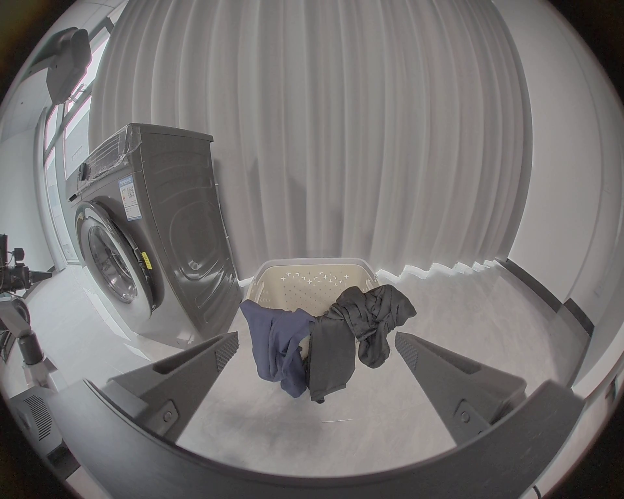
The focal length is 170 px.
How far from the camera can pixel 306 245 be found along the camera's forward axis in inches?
37.54

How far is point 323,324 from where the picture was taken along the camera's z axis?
39.2 centimetres

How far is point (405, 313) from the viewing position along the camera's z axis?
0.318 metres

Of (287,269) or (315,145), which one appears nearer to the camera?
(287,269)

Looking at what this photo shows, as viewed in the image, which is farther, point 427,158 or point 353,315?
point 427,158

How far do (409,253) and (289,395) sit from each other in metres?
0.977

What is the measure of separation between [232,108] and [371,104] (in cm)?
68.6

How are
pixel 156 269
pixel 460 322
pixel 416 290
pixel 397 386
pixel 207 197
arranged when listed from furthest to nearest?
pixel 416 290 > pixel 460 322 > pixel 207 197 > pixel 397 386 > pixel 156 269

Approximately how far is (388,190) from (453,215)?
0.518 metres

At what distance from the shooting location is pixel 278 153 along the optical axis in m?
0.778

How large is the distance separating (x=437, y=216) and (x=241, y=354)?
1.272 metres

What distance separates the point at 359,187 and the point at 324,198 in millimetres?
190

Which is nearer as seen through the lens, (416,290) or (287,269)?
(287,269)

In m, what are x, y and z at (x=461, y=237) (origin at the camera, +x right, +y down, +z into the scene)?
(1.035, -0.083, 0.939)

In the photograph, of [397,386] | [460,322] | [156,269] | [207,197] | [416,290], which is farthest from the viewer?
[416,290]

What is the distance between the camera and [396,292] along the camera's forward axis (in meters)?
0.355

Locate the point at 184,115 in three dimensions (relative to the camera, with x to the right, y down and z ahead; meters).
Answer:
(-0.645, -0.675, 0.583)

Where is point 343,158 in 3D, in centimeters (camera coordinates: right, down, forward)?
(14.6, -43.1, 73.7)

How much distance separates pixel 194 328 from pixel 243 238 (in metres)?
0.579

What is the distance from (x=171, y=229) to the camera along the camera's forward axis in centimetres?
40.5

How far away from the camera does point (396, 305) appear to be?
32.8 centimetres

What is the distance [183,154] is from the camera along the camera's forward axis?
16.67 inches

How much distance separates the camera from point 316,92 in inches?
23.69
